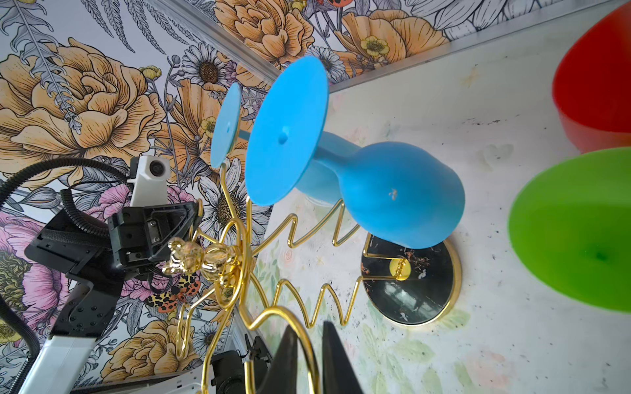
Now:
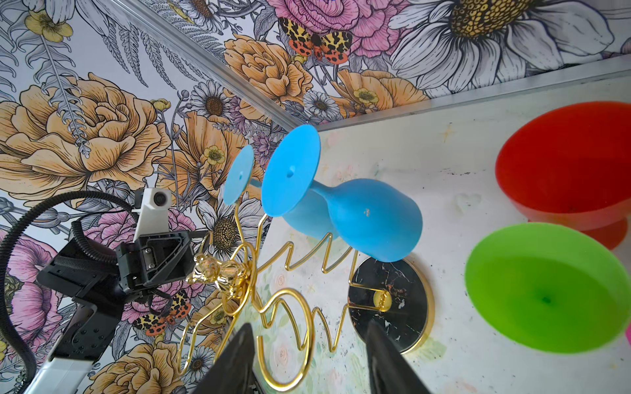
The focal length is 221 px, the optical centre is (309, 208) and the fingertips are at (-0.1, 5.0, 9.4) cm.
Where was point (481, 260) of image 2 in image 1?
[525, 210]
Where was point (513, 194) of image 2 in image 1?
[575, 115]
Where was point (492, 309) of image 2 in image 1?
[542, 266]
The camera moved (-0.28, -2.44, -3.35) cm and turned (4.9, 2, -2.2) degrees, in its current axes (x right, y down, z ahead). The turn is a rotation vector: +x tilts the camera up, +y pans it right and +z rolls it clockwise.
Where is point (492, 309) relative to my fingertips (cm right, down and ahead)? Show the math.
Match in image 1: (542, 266)
Lens distortion: small
Corrected for the turn = (542, 266) rotated by (-4.9, -2, 2.2) degrees = (530, 293)
Shift in x = 530 − 492 = 38 px
Pixels from centre = 530 − 309 = 221 px
Depth = (focal length × move right − pixels from centre × move ahead) ÷ shift = (221 × (-0.28) − 221 × (-3.35)) ÷ 38 = (-61.88 − (-740.35)) ÷ 38 = 678.47 ÷ 38 = 17.9 cm
Right of the camera ≈ 14.9 cm
Down from the camera ≈ 7.6 cm
From the fingertips = (right, down, depth) − fingertips = (14.9, 7.6, 17.9) − (-0.1, 5.0, 9.4) = (15.0, 2.6, 8.5) cm
If I closed now, would that point be between the fingertips? no
